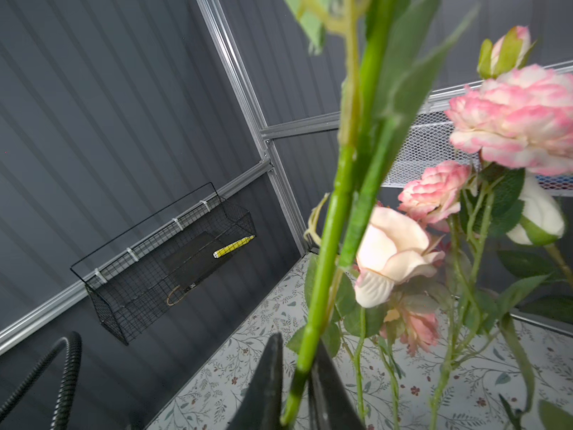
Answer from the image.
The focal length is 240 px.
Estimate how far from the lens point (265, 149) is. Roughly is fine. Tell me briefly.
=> Somewhere near 83 cm.
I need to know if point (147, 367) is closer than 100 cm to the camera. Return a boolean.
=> True
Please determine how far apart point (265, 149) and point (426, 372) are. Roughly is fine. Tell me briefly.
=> approx 71 cm
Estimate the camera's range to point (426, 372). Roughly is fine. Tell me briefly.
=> 50 cm from the camera.
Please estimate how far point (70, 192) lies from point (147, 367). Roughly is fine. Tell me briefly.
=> Roughly 47 cm in a straight line.
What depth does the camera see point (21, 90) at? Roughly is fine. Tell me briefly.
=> Somewhere near 48 cm.
